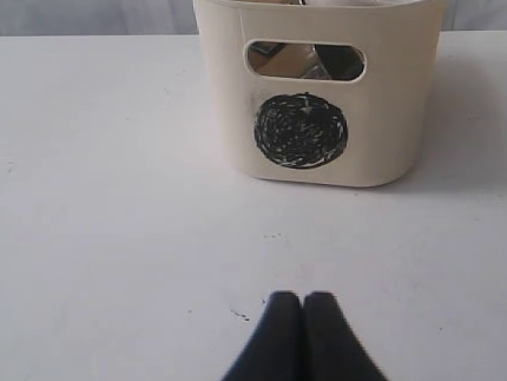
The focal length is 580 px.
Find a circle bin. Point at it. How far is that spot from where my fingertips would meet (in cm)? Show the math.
Where the fingertips would meet: pixel (301, 333), depth: about 12.0 cm
Circle bin: pixel (351, 133), depth: about 40.2 cm
Ahead = object depth - fingertip depth = 40.2 - 12.0 = 28.2 cm
Right of the fingertips: about 3.9 cm
Down from the fingertips: about -6.3 cm
Distance = sqrt(ahead^2 + right^2 + down^2) = sqrt(28.2^2 + 3.9^2 + (-6.3)^2) = 29.2 cm
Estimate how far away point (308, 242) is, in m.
0.389
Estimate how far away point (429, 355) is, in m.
0.310
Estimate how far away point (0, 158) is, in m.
0.488
